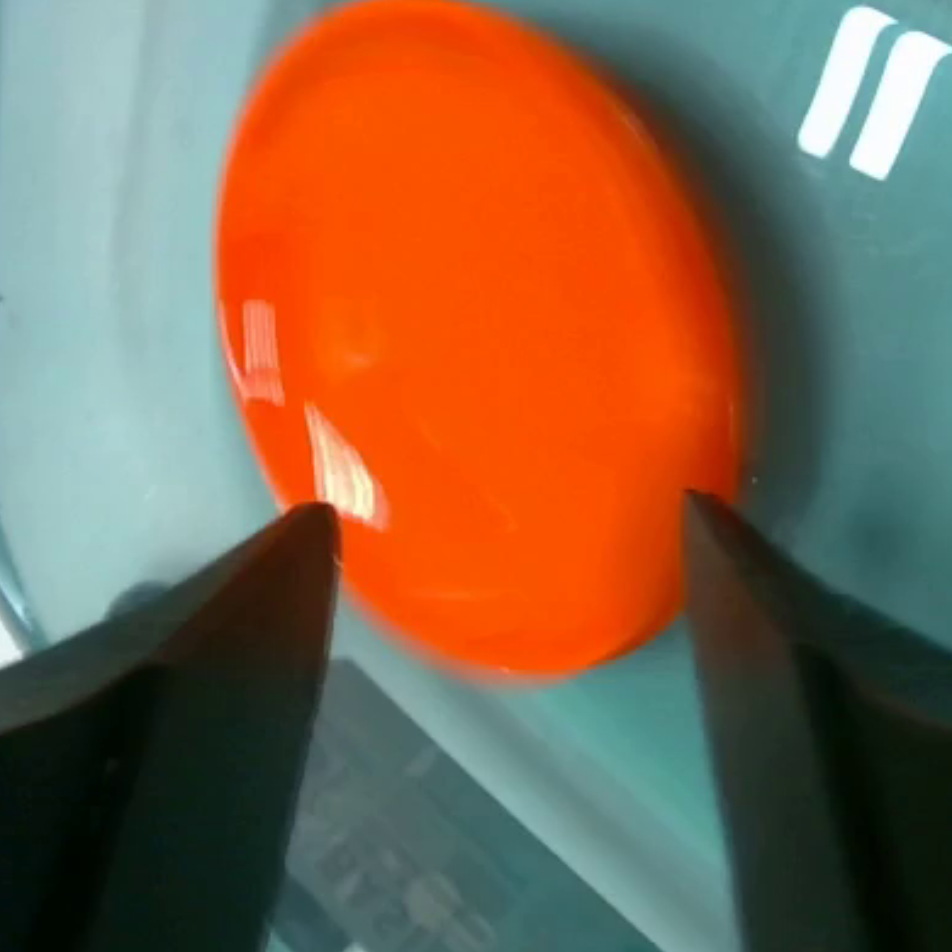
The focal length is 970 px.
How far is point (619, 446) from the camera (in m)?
0.184
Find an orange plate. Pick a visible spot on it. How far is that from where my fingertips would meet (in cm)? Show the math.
Where the fingertips would meet: pixel (509, 519), depth ≈ 14.9 cm
Orange plate: pixel (478, 325), depth ≈ 19.9 cm
Forward = object depth - fingertip depth = 19.9 - 14.9 = 5.0 cm
Right of the fingertips ≈ -0.8 cm
Down from the fingertips ≈ -3.3 cm
Total distance = sqrt(forward^2 + right^2 + down^2) = sqrt(5.0^2 + (-0.8)^2 + (-3.3)^2) = 6.0 cm
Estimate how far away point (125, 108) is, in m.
0.308
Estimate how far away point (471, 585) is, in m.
0.218
